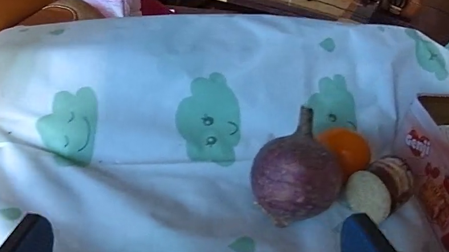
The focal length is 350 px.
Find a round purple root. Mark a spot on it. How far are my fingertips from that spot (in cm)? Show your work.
Where the fingertips would meet: at (194, 208), depth ≈ 13.1 cm
Round purple root: at (294, 178), depth ≈ 16.8 cm
Ahead = object depth - fingertip depth = 16.8 - 13.1 = 3.7 cm
Right of the fingertips ≈ 5.0 cm
Down from the fingertips ≈ -0.4 cm
Distance = √(ahead² + right² + down²) = √(3.7² + 5.0² + (-0.4)²) = 6.2 cm
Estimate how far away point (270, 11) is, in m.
1.471
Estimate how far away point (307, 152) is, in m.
0.173
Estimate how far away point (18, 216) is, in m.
0.177
